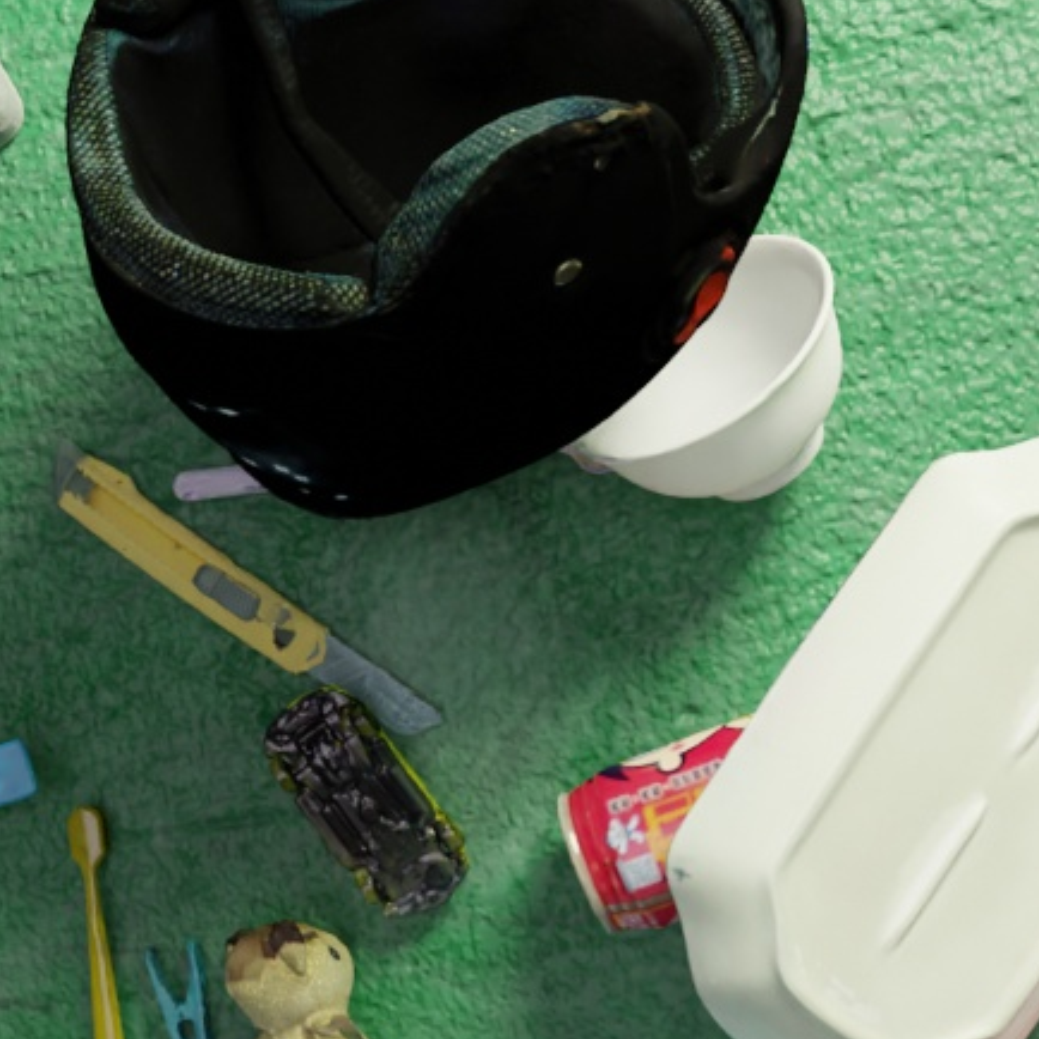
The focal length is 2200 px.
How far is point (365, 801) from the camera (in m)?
0.902
